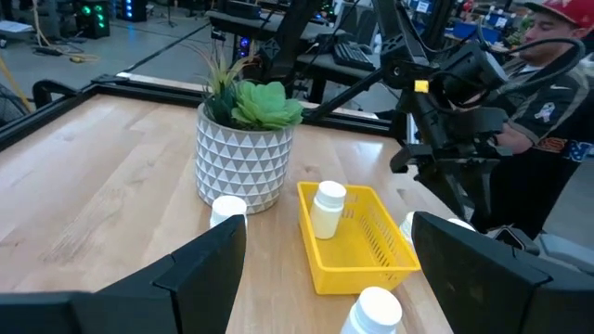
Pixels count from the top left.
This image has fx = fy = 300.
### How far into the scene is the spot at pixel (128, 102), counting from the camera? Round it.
Maybe 0.67 meters.

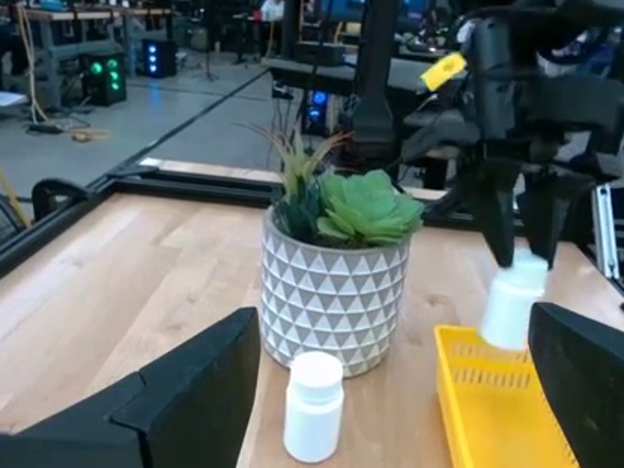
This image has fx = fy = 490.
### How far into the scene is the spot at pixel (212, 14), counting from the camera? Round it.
Maybe 4.85 meters.

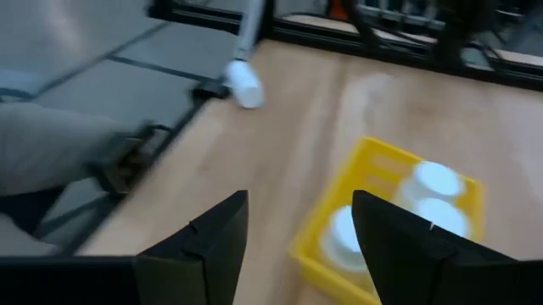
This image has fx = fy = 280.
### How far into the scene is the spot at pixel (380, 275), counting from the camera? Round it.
Maybe 0.08 meters.

